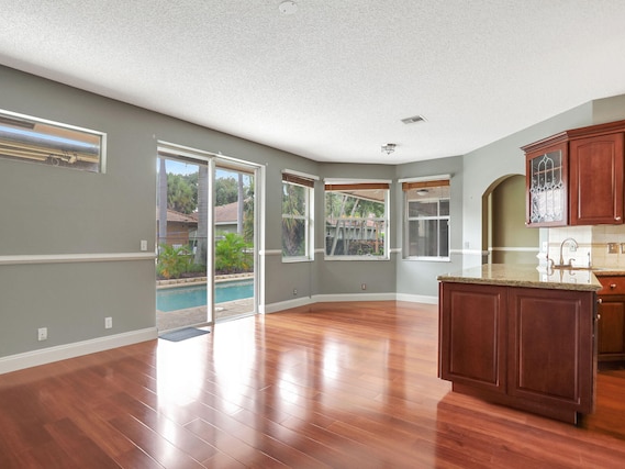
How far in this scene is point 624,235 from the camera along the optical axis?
3608mm

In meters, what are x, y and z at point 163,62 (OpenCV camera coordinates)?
(-1.25, -1.44, 3.01)

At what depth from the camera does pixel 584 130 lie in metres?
3.53

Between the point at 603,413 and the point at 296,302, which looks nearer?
the point at 603,413

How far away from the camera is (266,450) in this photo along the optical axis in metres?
1.98

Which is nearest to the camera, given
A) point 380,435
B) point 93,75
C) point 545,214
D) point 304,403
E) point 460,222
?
point 380,435

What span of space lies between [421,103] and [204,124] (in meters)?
2.69

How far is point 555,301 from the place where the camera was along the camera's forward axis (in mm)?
2285

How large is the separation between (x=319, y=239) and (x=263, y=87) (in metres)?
3.59

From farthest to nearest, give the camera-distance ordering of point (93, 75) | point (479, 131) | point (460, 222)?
point (460, 222), point (479, 131), point (93, 75)

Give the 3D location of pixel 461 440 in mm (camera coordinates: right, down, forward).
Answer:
(867, 1198, 2074)

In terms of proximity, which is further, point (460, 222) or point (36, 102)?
point (460, 222)

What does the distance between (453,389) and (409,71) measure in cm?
267

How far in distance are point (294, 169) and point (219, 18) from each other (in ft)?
12.6

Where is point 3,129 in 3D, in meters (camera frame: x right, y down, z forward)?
(-2.72, -0.93, 3.18)

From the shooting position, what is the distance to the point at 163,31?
2.57 meters

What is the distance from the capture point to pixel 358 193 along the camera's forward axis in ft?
22.6

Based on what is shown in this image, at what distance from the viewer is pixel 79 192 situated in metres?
3.58

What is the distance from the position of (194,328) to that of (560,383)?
3895 mm

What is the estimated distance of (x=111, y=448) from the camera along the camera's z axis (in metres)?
1.99

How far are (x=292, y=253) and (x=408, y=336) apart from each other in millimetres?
2669

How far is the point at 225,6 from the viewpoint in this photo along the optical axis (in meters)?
2.29

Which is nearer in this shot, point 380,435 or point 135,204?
point 380,435
